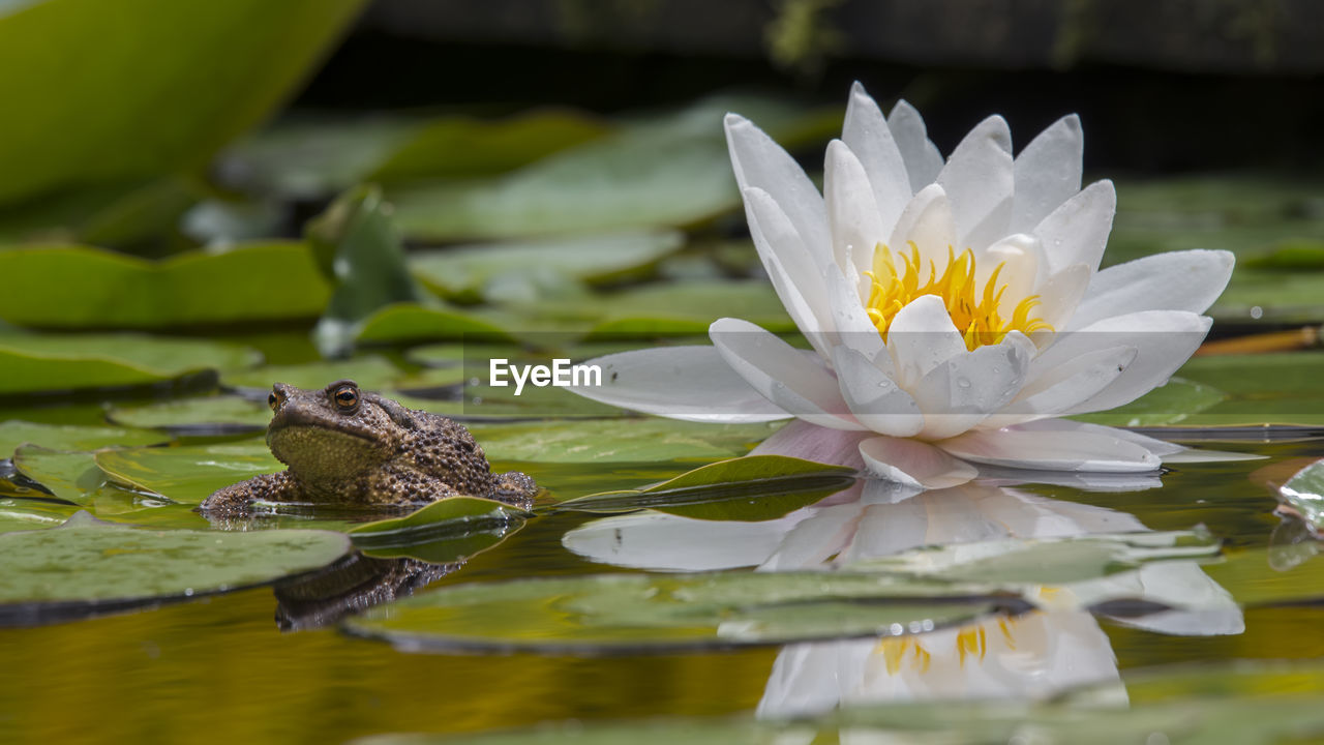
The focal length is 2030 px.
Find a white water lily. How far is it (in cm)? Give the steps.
Pixel: (940, 306)
Edge pixels: (596, 359), (1205, 306)
Apparent size = √((1205 − 596)² + (359 − 306)²) = 611 px
Actual size ≈ 12.7 cm
Depth = focal length × actual size ÷ apparent size = 2030 × 12.7 ÷ 611 = 42.2 cm
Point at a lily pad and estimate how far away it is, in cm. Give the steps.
Pixel: (671, 609)
Edge pixels: (343, 626), (1021, 604)
Apparent size = √((1021 − 343)² + (626 − 604)²) = 678 px
Actual size ≈ 11.1 cm
Depth = focal length × actual size ÷ apparent size = 2030 × 11.1 ÷ 678 = 33.2 cm
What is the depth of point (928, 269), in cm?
43.0
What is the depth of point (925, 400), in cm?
40.7
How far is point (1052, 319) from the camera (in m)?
0.424
